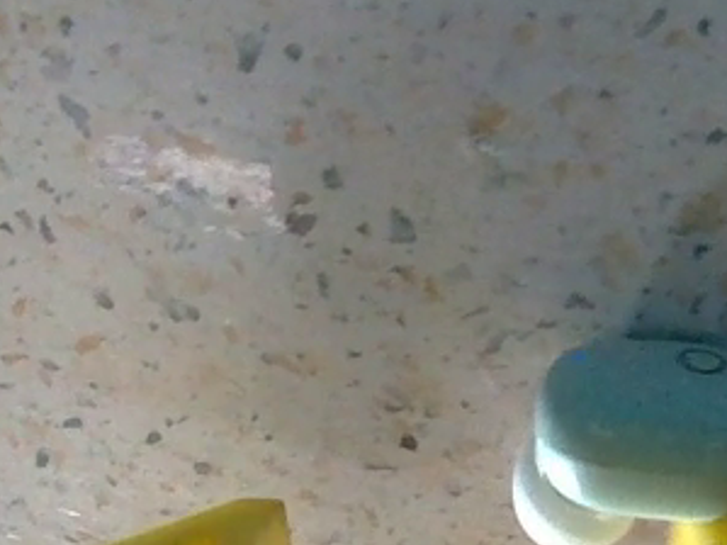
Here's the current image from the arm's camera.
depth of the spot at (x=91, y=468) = 117mm
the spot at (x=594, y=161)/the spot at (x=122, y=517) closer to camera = the spot at (x=594, y=161)
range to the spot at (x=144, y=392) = 108mm
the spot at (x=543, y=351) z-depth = 91mm
